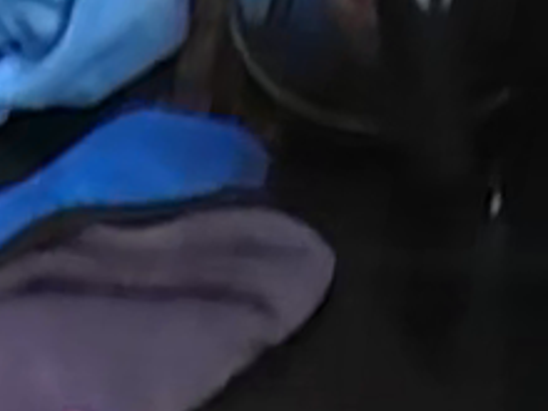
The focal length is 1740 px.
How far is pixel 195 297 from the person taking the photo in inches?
27.03

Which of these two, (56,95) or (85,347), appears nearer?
(85,347)

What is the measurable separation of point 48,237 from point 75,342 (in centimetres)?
4.4

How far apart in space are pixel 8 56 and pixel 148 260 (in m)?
0.144

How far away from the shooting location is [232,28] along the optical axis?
0.792 metres

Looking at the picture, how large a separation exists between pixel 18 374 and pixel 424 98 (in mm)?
207

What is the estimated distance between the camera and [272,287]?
0.689 meters

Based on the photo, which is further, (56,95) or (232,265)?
(56,95)

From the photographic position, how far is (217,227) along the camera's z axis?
27.30 inches

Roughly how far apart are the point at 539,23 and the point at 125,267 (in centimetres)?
19.7

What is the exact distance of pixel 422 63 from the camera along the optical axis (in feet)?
2.424

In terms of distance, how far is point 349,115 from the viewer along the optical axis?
74.7cm

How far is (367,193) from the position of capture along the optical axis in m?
0.738

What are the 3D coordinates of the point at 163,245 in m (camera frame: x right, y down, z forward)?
(-0.044, 0.016, 0.691)

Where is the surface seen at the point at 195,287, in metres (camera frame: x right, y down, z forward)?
(-0.031, 0.032, 0.688)

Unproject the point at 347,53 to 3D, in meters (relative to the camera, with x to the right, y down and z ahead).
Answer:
(0.033, -0.068, 0.777)

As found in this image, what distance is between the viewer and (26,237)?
691 millimetres

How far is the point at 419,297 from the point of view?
28.77 inches
